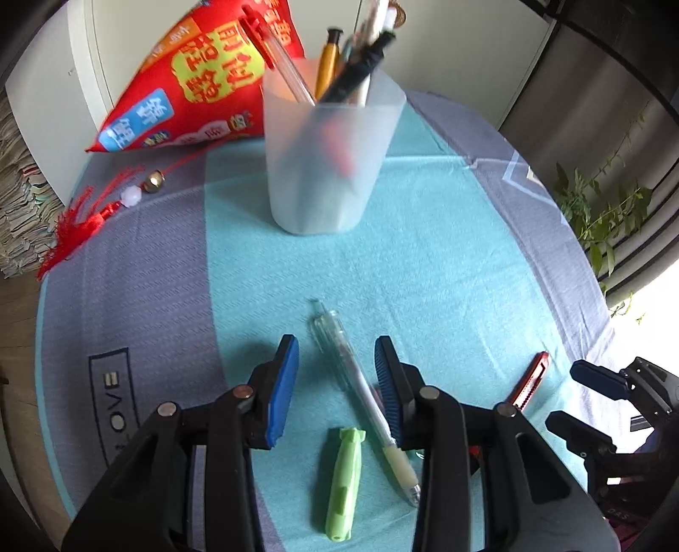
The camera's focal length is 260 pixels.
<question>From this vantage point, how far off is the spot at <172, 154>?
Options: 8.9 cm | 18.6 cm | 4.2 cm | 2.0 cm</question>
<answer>18.6 cm</answer>
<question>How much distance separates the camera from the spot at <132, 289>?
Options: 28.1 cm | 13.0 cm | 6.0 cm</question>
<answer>13.0 cm</answer>
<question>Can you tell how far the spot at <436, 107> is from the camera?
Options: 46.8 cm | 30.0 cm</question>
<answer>30.0 cm</answer>
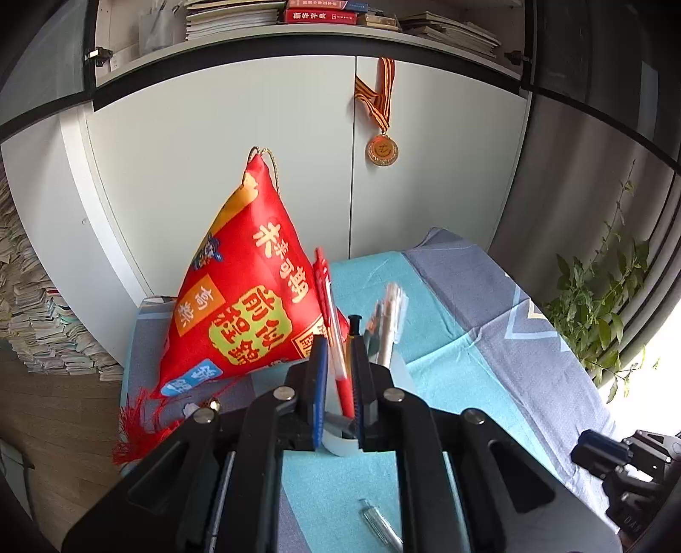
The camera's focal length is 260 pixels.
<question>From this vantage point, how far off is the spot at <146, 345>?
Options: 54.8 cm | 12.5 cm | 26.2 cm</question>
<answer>26.2 cm</answer>
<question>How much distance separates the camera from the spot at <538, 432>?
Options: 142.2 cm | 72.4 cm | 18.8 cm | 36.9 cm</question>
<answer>18.8 cm</answer>
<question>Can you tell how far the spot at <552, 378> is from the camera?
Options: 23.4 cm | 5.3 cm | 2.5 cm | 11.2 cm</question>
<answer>23.4 cm</answer>
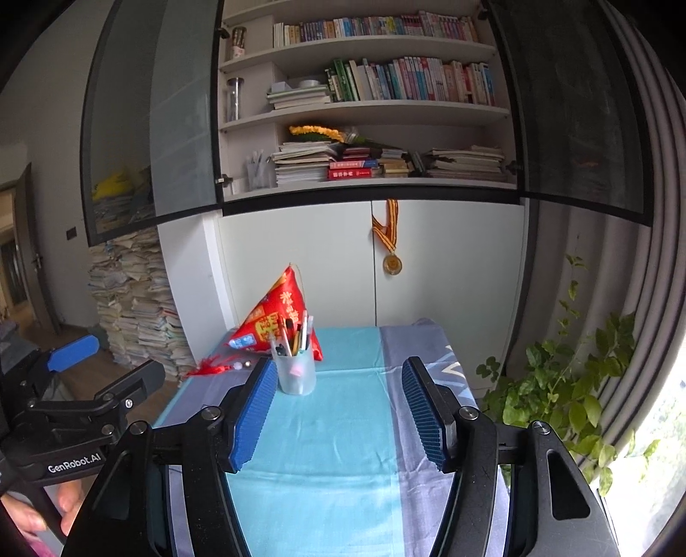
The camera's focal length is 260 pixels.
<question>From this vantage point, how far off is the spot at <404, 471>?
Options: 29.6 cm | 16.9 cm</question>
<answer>29.6 cm</answer>
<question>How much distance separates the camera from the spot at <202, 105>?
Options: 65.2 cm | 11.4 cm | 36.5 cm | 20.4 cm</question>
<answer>65.2 cm</answer>
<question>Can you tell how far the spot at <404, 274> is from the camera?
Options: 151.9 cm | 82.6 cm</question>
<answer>82.6 cm</answer>
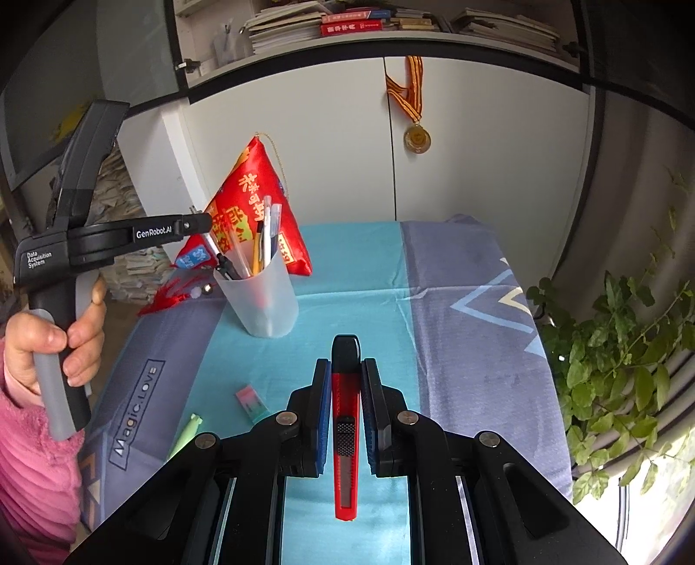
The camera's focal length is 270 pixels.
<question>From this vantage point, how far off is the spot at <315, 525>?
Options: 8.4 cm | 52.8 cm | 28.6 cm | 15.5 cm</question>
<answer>15.5 cm</answer>
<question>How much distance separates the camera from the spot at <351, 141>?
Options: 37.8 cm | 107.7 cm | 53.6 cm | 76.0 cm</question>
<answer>53.6 cm</answer>
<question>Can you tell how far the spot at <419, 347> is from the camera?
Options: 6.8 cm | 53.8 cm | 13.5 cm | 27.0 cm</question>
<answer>27.0 cm</answer>
